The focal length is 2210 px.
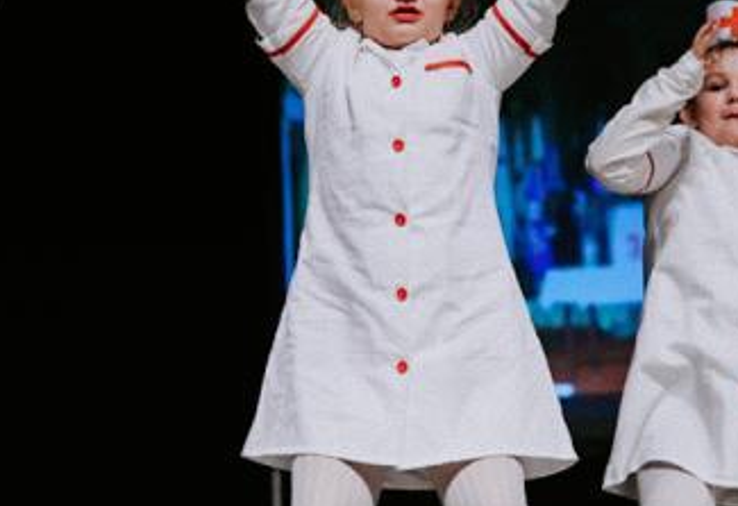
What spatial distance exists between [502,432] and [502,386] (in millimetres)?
57

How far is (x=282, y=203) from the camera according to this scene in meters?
5.75

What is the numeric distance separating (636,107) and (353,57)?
0.45m

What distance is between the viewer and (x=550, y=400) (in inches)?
105

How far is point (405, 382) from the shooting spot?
2615 mm

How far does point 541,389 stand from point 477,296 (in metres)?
0.14

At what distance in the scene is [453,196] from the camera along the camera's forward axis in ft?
8.94

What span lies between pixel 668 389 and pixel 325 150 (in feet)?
2.14

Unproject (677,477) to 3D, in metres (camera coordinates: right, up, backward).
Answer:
(0.42, -0.31, -3.03)

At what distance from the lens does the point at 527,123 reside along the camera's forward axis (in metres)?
5.63

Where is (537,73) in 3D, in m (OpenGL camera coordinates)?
(0.43, 0.46, -5.65)

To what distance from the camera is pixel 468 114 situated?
2.77 metres

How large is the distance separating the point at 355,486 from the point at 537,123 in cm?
312

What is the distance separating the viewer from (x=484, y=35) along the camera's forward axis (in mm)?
2829

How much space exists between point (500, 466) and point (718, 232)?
729 mm

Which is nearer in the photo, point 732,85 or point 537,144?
point 732,85

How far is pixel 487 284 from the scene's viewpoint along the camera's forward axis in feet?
8.83

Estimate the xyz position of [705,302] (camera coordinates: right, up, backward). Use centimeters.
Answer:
(48, -7, -314)

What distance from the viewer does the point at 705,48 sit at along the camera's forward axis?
3023 mm
